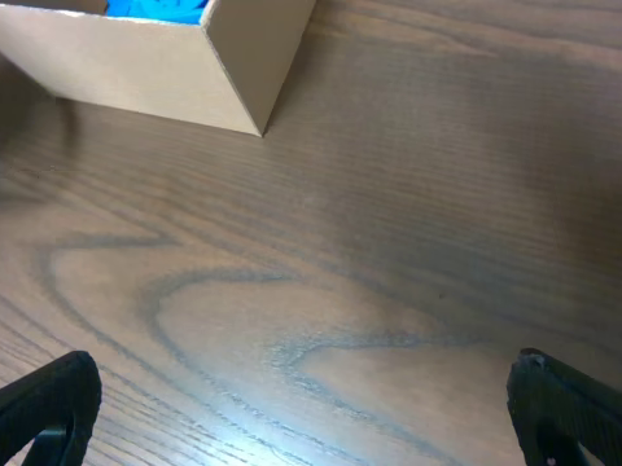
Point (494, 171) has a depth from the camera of 25.2 centimeters.
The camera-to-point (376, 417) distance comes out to 22.1 centimeters.
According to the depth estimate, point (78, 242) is 28.8 centimeters from the camera.
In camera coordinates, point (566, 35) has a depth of 27.2 centimeters.
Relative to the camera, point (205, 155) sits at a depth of 29.2 centimeters.
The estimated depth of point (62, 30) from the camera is 23.3 centimeters.
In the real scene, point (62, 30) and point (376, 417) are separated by 27.5 centimeters, point to point.
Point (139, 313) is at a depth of 26.3 centimeters.
